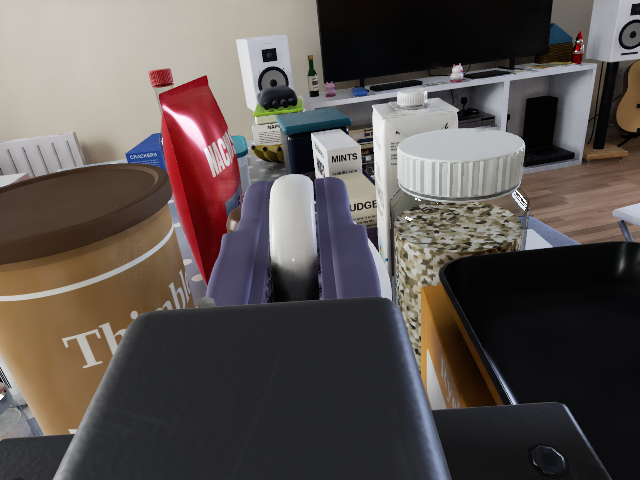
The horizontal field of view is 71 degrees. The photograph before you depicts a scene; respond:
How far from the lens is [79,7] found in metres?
2.470

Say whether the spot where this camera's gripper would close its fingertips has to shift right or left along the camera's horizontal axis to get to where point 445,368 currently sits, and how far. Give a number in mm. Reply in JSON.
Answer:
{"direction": "right", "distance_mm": 70}

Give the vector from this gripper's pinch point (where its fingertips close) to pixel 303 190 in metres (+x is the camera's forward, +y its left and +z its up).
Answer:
(-0.041, -0.004, -0.001)

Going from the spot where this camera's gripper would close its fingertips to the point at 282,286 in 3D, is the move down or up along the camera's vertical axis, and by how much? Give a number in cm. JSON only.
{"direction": "down", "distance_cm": 2.8}

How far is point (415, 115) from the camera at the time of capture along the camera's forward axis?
14.98 inches

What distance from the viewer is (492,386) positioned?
0.170 metres

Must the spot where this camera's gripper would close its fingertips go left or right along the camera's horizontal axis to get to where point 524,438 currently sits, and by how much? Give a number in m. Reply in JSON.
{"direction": "right", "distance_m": 0.035}

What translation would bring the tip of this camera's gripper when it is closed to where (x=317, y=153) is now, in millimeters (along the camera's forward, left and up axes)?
(532, -5, 121)

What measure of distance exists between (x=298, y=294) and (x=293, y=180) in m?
0.034

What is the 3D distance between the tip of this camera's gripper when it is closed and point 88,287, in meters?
0.098

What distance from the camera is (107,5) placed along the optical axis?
2.492 metres

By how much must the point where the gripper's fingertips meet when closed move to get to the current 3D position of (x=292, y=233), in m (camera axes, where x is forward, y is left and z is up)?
(-0.049, -0.001, -0.013)

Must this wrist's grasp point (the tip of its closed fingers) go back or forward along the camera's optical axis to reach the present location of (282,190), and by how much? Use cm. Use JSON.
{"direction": "back", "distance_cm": 4.1}

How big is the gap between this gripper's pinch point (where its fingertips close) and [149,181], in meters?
0.097

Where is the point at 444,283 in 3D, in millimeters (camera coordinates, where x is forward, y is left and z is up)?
(223, -62, -22)

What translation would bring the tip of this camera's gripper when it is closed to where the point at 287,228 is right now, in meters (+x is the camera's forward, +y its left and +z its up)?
(-0.049, 0.000, -0.012)

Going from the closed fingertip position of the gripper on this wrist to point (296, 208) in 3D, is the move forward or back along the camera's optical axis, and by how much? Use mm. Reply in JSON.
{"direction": "back", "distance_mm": 46}

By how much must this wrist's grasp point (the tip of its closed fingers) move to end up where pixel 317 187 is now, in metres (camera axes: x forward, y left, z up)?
(-0.012, -0.008, 0.003)
